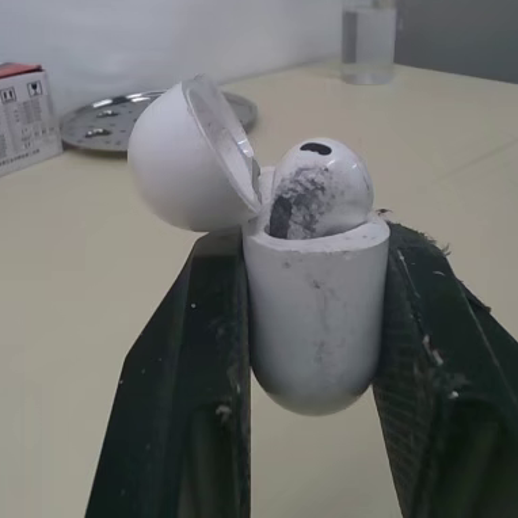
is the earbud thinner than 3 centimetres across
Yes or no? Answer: Yes
